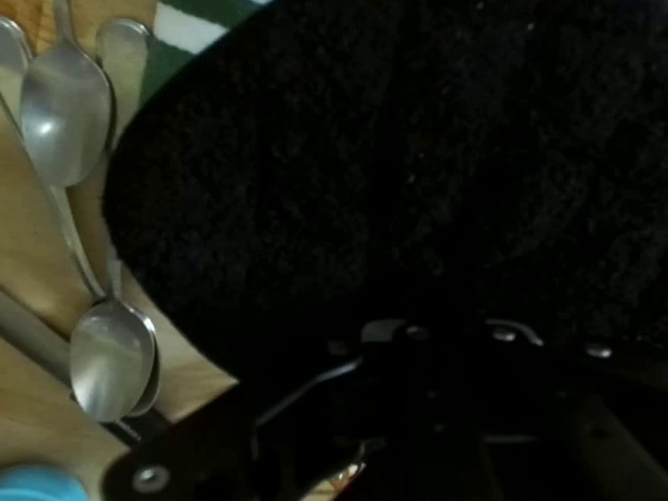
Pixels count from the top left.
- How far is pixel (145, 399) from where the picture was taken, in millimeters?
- The camera is 297mm from pixel (145, 399).
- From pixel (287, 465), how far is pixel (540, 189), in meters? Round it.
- Close to 0.10m.
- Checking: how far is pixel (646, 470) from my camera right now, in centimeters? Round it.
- 8cm from the camera.
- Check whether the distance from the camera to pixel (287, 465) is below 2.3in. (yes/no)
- no
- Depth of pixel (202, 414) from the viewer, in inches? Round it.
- It's roughly 4in from the lens.
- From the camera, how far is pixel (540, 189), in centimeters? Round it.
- Depth: 16cm.
